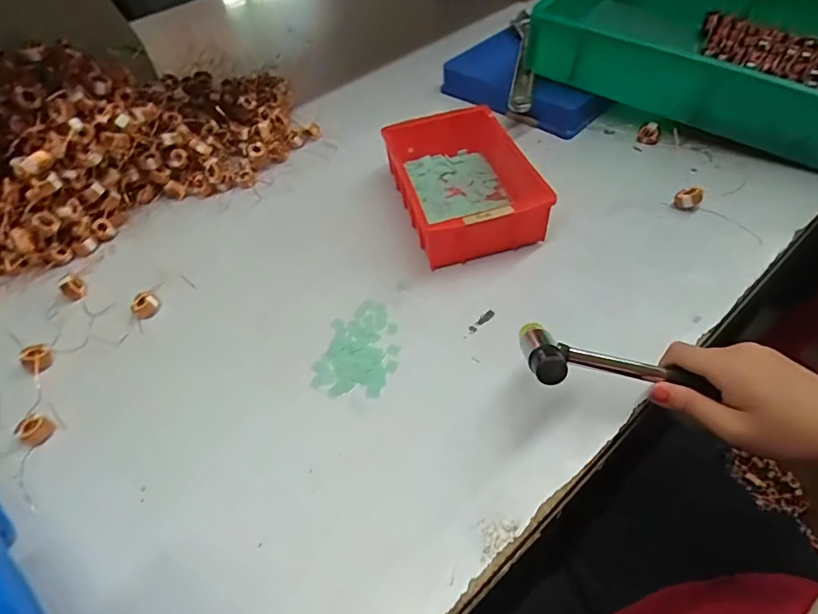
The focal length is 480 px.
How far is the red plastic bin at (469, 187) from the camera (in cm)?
53.6
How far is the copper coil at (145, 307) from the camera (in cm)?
49.1
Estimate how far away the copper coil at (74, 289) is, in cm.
51.1
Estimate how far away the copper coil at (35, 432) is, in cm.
40.4
